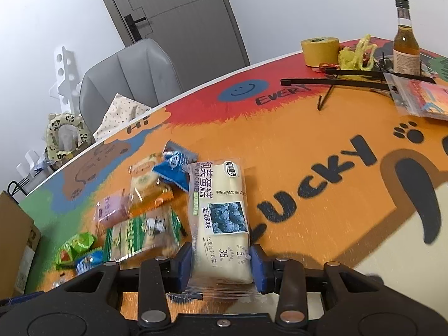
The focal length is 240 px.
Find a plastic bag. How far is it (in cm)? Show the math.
Location: (217, 203)
Endpoints: (190, 230), (248, 228)
Size in pixels = sqrt((248 - 190)**2 + (230 - 228)**2) = 58 px
Real size ~ 3.5 cm
Depth = focal length * real size / size in pixels = 240 * 3.5 / 58 = 14.5 cm
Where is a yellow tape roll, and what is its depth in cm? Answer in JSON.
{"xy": [319, 51], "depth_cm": 36.3}
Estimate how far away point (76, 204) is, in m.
0.322
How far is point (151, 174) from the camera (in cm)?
24.3
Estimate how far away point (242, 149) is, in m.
0.274
